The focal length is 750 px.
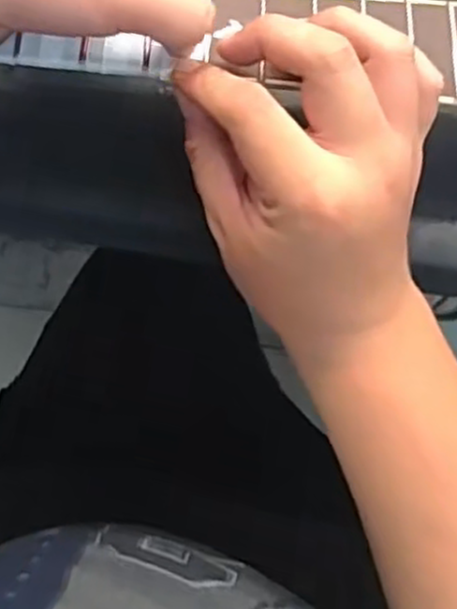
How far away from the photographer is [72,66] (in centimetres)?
31.7

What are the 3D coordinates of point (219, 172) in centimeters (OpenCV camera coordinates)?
(-0.4, -5.7, 31.9)

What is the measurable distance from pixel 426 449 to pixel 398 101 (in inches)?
5.83

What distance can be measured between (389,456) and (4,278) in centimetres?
85.1

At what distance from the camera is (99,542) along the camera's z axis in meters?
0.426

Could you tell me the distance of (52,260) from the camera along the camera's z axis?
111.1 cm

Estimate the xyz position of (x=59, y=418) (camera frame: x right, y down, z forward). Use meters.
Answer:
(-0.127, 0.081, 0.580)

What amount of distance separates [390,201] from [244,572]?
227mm

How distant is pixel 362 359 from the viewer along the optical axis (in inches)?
13.57

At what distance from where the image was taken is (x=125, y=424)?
23.12 inches

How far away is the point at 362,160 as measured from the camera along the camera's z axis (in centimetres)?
29.1

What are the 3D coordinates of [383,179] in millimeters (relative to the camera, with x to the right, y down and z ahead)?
(60, -50, 298)

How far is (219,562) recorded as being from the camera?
0.436m

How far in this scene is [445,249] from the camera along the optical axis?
0.393 metres

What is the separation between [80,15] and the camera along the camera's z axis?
264 mm
